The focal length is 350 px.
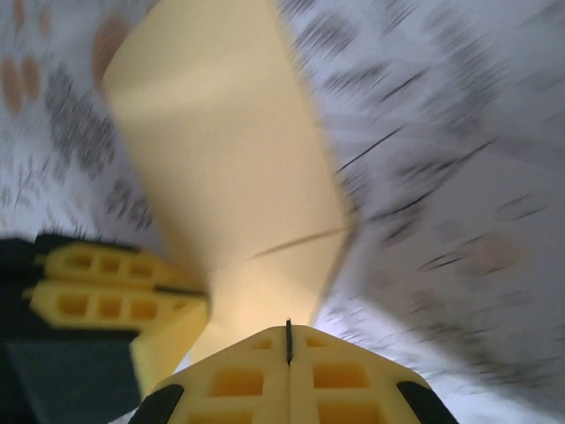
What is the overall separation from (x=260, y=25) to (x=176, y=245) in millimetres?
99

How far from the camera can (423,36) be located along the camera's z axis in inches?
3.20

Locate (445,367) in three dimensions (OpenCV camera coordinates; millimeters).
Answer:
(43, 42, 92)

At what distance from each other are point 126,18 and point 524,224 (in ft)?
0.553

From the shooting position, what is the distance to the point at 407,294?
95mm

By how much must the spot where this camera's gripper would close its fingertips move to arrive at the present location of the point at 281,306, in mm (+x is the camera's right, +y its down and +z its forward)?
(-3, -1, 32)

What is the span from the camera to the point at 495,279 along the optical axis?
3.20 inches

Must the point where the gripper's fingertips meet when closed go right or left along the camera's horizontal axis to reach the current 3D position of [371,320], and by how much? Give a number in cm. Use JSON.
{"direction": "right", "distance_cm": 2.5}

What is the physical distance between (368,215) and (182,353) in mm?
95

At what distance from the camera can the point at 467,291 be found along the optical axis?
3.37 inches

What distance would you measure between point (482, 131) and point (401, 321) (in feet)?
0.179

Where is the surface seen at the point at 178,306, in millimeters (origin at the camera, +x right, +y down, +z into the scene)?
(-43, 38, 139)

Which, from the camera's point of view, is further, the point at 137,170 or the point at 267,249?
the point at 137,170

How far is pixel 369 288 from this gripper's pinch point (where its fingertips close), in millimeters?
29

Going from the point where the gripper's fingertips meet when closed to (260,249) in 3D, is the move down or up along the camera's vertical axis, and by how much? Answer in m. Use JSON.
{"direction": "up", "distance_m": 0.022}

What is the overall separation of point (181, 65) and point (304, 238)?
0.274ft

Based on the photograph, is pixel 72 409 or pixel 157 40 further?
pixel 157 40

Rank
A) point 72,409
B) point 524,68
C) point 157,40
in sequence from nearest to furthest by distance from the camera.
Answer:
1. point 524,68
2. point 72,409
3. point 157,40

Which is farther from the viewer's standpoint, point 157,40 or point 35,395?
point 157,40

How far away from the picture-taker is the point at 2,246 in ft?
0.406

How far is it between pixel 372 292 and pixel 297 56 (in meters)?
0.073

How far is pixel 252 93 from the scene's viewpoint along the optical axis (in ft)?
0.378

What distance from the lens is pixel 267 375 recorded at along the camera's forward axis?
6.6 centimetres

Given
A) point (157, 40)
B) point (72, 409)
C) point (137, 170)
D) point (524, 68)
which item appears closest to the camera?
point (524, 68)

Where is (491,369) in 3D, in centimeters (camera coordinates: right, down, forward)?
(5.2, 4.0, 8.5)

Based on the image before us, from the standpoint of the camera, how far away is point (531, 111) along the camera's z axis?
7.2 centimetres

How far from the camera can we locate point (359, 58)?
0.091m
